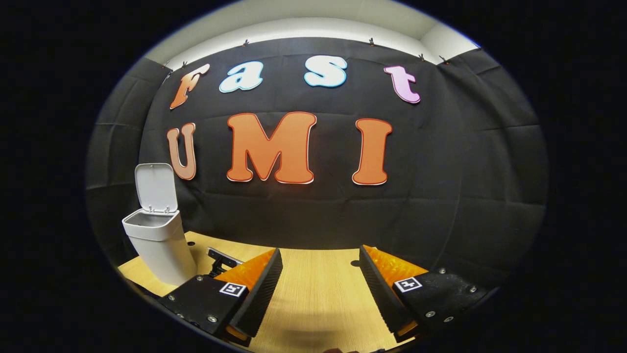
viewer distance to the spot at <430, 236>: 64 centimeters
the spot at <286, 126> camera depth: 56 centimeters
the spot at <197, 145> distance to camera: 57 centimeters
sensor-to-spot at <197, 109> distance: 54 centimeters
